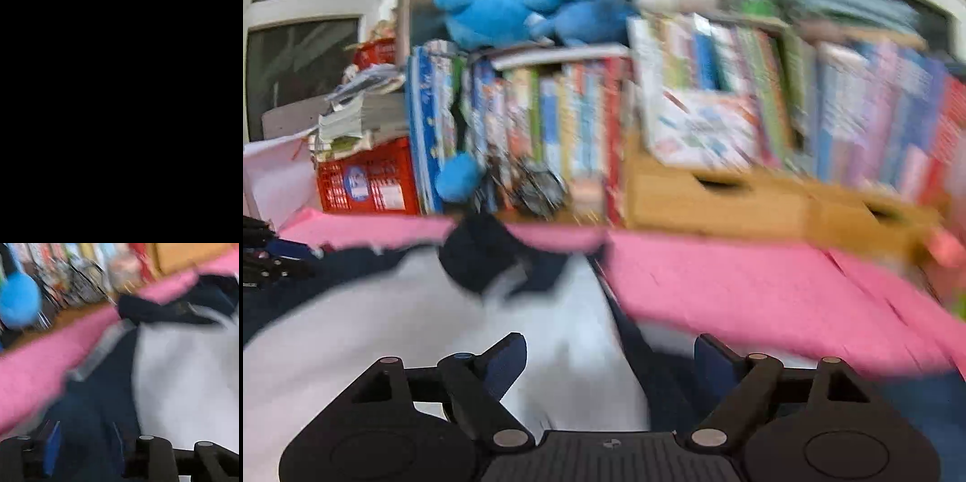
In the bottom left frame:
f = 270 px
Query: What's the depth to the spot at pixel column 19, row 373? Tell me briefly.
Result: Maybe 31.3 centimeters.
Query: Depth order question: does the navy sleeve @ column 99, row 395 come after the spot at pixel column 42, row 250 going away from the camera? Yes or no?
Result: no
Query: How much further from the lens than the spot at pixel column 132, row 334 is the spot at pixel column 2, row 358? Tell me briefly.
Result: 8.5 centimeters.
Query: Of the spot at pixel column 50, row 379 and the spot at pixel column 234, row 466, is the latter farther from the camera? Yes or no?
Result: no
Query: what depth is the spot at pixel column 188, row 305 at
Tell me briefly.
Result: Somewhere near 32.5 centimeters.
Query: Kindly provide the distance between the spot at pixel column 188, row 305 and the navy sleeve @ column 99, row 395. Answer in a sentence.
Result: My estimate is 18.1 centimeters.
